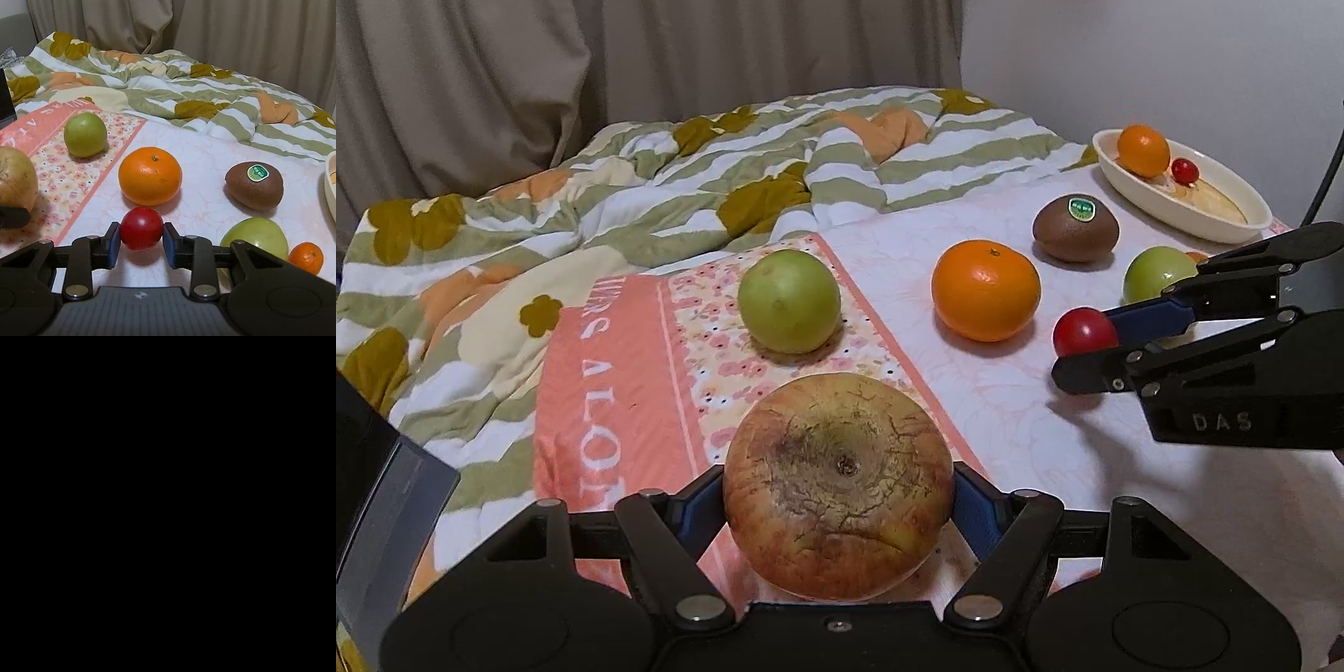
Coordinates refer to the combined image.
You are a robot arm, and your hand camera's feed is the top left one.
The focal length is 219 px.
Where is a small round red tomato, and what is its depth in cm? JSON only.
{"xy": [141, 228], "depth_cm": 13.0}
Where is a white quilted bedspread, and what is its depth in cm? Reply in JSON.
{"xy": [210, 159], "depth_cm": 25.4}
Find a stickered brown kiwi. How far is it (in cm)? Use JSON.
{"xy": [254, 185], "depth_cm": 18.1}
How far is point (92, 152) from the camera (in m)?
0.25
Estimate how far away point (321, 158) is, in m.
0.54
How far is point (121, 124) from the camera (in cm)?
30.6
